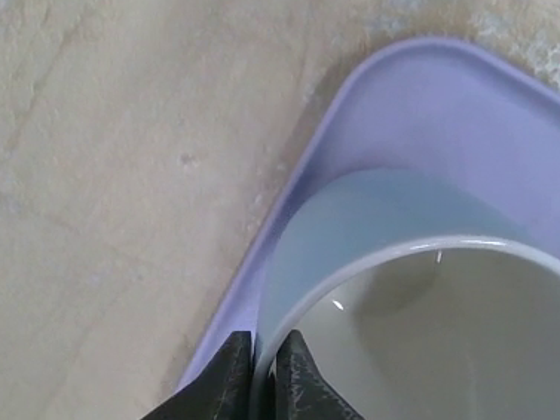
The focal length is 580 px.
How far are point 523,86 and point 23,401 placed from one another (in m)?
0.26

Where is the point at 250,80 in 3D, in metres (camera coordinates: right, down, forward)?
(-0.011, -0.048, 0.220)

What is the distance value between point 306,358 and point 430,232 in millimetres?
38

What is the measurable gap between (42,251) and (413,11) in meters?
0.18

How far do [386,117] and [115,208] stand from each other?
117 millimetres

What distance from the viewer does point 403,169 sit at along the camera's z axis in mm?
214

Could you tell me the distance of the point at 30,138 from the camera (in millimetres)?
242

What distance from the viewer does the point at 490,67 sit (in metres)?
0.20

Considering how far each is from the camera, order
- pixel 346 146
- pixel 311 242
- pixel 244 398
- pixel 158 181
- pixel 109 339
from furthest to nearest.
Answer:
1. pixel 109 339
2. pixel 158 181
3. pixel 346 146
4. pixel 311 242
5. pixel 244 398

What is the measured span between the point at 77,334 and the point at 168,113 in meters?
0.11

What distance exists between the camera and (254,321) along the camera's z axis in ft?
0.79

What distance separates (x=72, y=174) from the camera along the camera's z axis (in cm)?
24.3

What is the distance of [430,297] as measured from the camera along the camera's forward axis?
0.704ft

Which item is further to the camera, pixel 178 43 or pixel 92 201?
pixel 92 201

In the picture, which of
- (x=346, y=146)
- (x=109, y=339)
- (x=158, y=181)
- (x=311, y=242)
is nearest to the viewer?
(x=311, y=242)

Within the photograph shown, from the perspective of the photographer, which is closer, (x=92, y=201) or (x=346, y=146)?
(x=346, y=146)

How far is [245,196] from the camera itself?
23.2 cm

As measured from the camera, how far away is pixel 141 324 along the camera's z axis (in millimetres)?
256

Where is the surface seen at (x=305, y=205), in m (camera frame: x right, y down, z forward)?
(0.009, -0.001, 0.206)

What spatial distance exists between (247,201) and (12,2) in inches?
4.64

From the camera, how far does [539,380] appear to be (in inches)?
5.86

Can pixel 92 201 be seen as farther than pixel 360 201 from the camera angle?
Yes

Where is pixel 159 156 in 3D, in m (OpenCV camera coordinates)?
(-0.048, -0.021, 0.234)
